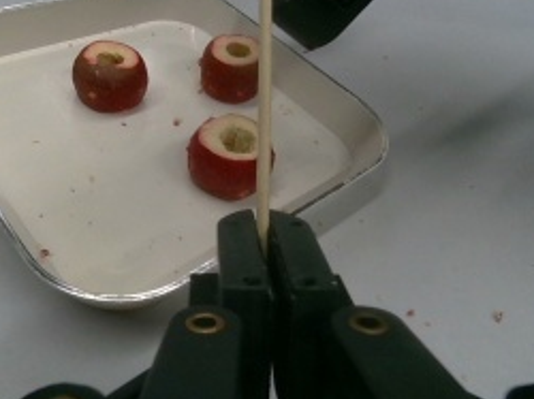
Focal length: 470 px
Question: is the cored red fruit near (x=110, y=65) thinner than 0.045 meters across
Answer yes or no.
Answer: Yes

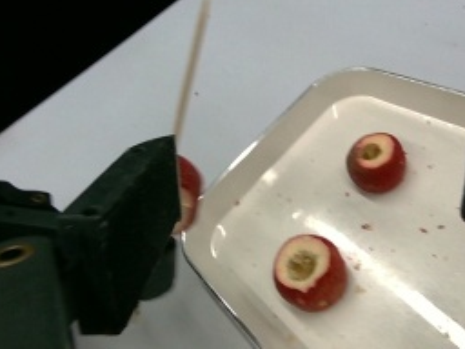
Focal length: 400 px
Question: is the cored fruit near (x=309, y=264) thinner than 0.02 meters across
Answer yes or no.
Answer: No

